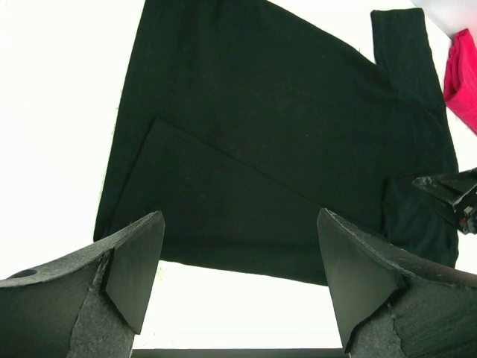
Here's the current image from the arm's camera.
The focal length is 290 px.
[request] From where this photo was taken, how far away is the large black t-shirt at pixel (261, 134)?
a. 0.403m
b. 0.697m
[reply] a
[request] Left or right of the gripper: the large black t-shirt at pixel (261, 134)?
a. right
b. left
[reply] a
